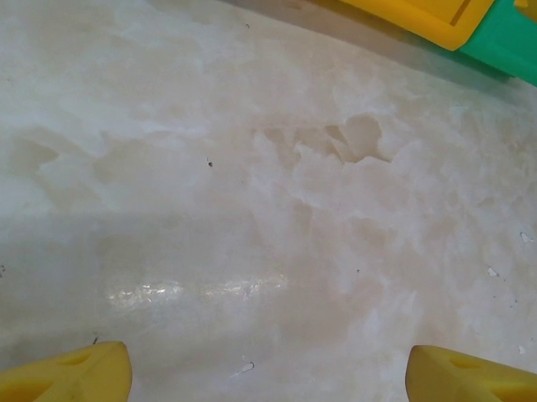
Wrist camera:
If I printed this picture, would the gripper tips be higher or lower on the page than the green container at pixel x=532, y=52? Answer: lower
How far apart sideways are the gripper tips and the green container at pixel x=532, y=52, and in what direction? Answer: right by 7 in
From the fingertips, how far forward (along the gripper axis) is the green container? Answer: 8 in
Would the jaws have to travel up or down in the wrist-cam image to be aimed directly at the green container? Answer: up
